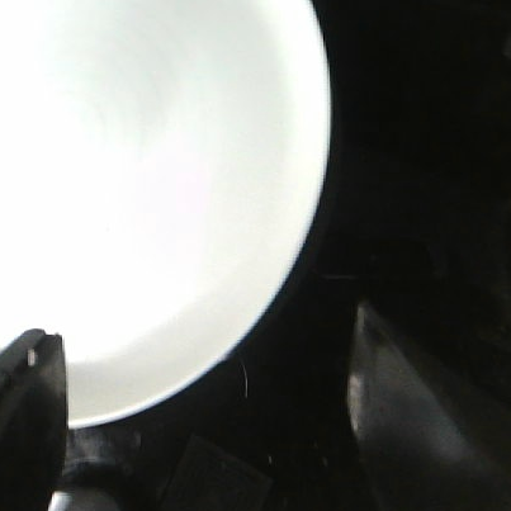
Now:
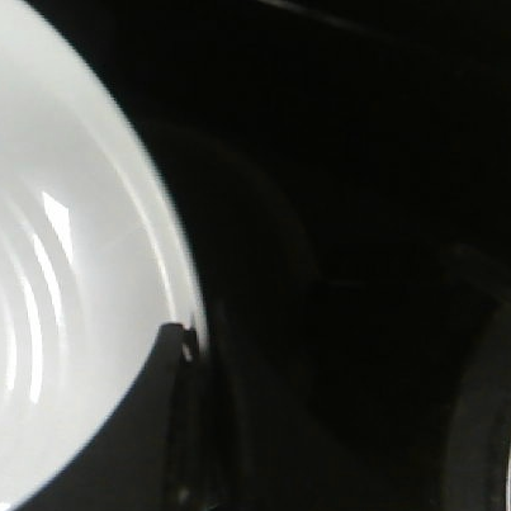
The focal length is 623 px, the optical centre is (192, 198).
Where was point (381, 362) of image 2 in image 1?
[450, 177]
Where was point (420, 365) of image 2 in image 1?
[489, 176]
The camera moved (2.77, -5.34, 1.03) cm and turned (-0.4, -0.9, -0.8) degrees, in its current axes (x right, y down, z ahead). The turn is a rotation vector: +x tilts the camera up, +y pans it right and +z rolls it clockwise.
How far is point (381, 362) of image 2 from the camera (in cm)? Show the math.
Same point in image 1: (450, 177)
Lens distortion: small
Without the rotation = (450, 177) rotated by (0.4, 0.9, 0.8) degrees = (462, 176)
Shift in y = 176 - 362 = -186 px
Pixels from centre = 176 - 198 = -22 px
Depth = (focal length · move down - pixels from centre · move ahead) / shift = (623 · (-5.34) - (-22) · 1.03) / (-186) = (-3326.82 - (-22.66)) / (-186) = -3304.16 / (-186) = 17.8 cm
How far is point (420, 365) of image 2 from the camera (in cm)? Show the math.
Same point in image 1: (489, 176)
Lens distortion: small
Without the rotation = (489, 176) rotated by (0.4, 0.9, 0.8) degrees = (501, 176)
Shift in y = 176 - 365 = -189 px
Pixels from centre = 176 - 198 = -22 px
Depth = (focal length · move down - pixels from centre · move ahead) / shift = (623 · (-5.34) - (-22) · 1.03) / (-189) = (-3326.82 - (-22.66)) / (-189) = -3304.16 / (-189) = 17.5 cm
